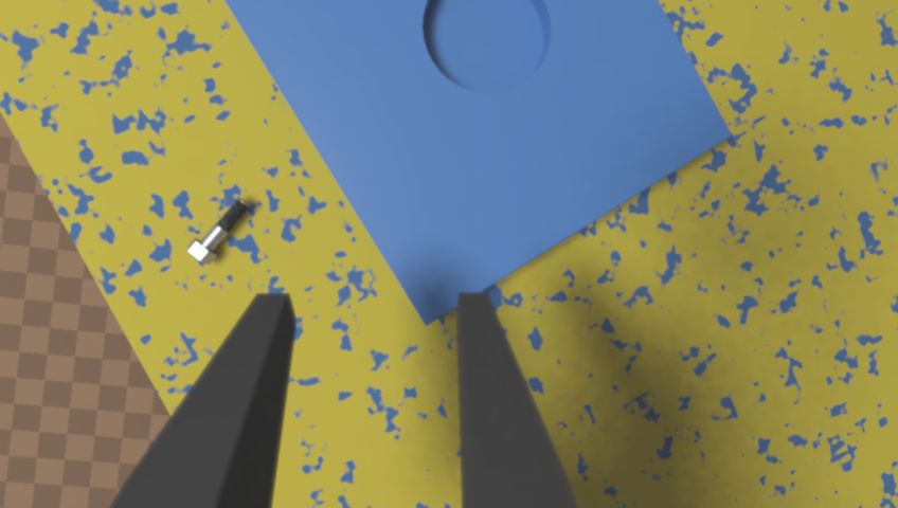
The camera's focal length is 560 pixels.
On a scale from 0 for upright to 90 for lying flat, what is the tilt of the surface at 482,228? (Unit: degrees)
90
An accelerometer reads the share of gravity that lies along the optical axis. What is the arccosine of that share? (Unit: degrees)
6
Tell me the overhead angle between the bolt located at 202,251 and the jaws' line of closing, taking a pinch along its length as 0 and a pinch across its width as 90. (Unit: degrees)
50
